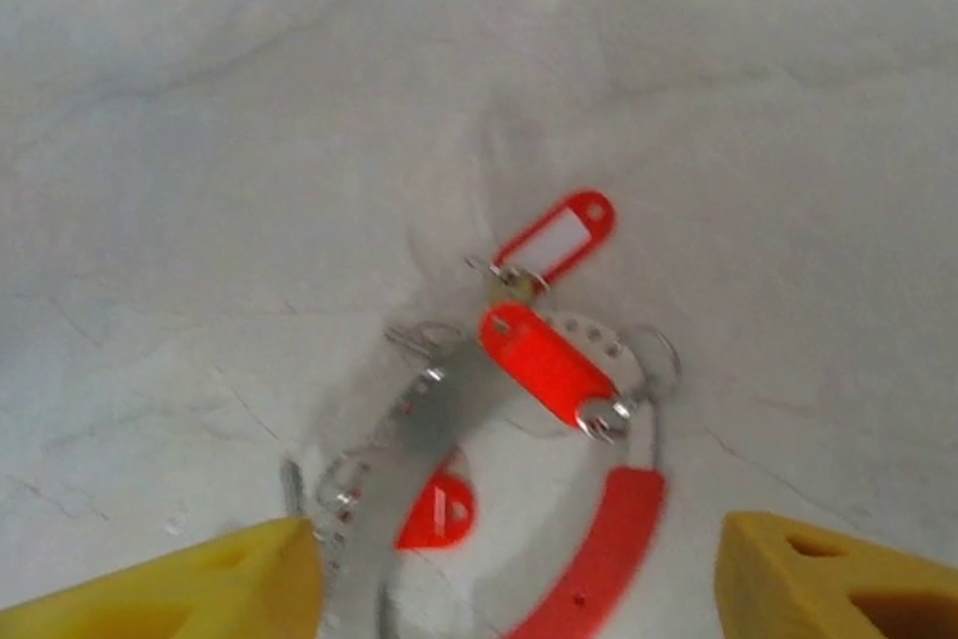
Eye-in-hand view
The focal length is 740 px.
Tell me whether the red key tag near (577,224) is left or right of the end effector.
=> right
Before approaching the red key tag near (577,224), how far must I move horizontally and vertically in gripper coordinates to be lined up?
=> Shift 2.3 centimetres to the right and 2.3 centimetres down.
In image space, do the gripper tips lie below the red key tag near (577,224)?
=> Yes.
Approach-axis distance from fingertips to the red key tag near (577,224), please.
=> 16.7 centimetres more.
